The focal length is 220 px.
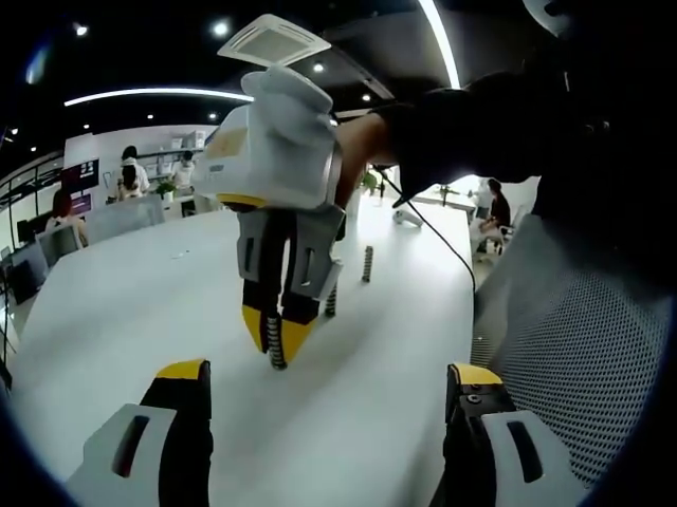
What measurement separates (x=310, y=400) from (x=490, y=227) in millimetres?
3633

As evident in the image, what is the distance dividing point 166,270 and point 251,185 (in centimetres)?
40.9

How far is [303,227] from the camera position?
0.152m

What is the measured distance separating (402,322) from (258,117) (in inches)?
10.05

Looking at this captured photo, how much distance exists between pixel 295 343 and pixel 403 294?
8.35 inches

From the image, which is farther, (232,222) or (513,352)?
(232,222)

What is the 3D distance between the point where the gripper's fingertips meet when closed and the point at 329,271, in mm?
62

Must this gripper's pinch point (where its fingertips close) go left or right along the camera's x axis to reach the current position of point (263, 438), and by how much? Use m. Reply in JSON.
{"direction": "left", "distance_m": 0.054}

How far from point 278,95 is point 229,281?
1.050ft

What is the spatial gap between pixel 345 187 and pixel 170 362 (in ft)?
0.774

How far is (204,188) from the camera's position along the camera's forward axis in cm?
9.8

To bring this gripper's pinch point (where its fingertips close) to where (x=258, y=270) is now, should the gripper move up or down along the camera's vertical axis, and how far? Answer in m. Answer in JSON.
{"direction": "up", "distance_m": 0.051}

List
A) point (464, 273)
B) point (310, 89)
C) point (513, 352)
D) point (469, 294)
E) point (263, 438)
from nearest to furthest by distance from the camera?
point (310, 89) < point (263, 438) < point (513, 352) < point (469, 294) < point (464, 273)

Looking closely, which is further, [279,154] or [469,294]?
[469,294]

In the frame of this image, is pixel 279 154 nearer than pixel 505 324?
Yes

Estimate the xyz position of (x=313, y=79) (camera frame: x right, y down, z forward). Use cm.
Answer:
(-38.7, -331.1, 308.5)

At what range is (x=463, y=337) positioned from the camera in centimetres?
22.7

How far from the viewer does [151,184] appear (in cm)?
301.8

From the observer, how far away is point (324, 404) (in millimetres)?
152

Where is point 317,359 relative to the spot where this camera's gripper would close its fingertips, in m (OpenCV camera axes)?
(-0.020, 0.037, 0.085)

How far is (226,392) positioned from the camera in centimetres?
15.0

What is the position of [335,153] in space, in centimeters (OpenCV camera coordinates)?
(0.1, -7.3, 14.0)

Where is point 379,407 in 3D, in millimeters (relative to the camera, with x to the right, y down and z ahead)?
(36, 118, 149)

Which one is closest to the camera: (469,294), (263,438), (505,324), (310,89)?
(310,89)

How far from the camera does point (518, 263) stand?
244 mm

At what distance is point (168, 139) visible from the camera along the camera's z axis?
309.9cm

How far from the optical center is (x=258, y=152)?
9.0cm
